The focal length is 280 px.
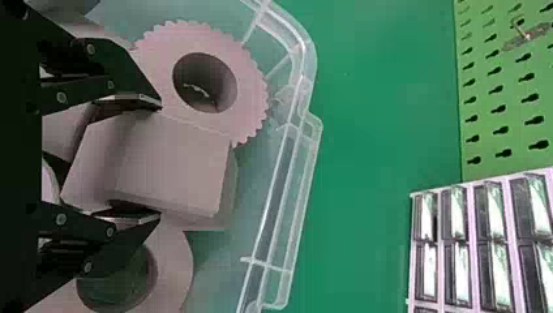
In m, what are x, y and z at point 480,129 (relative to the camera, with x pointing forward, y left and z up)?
(0.566, -0.412, 0.060)

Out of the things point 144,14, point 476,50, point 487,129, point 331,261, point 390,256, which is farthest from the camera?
point 476,50

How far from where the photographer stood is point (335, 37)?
48.1 centimetres

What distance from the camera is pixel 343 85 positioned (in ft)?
1.496

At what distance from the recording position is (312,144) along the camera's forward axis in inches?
8.08

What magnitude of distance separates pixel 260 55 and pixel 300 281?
0.815 feet

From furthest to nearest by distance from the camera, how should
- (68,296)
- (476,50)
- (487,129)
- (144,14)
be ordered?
(476,50) > (487,129) > (144,14) > (68,296)

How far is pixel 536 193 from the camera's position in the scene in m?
0.312

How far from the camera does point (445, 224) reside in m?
0.385

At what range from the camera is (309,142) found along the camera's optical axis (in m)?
0.204

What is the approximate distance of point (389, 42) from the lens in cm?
56.0

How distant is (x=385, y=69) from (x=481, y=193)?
0.903 feet

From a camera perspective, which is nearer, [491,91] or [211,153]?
[211,153]

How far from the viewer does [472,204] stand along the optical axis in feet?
1.214

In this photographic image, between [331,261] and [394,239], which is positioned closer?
[331,261]

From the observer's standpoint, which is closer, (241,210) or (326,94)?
(241,210)

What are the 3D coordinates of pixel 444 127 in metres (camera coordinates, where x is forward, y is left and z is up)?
(0.575, -0.342, 0.066)

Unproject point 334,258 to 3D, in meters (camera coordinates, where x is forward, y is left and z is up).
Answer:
(0.356, -0.072, -0.127)

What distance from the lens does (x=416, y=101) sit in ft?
1.806

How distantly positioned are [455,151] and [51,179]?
25.35 inches

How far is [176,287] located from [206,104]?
0.502 feet

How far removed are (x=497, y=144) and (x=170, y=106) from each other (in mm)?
591

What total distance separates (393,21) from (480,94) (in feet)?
0.804
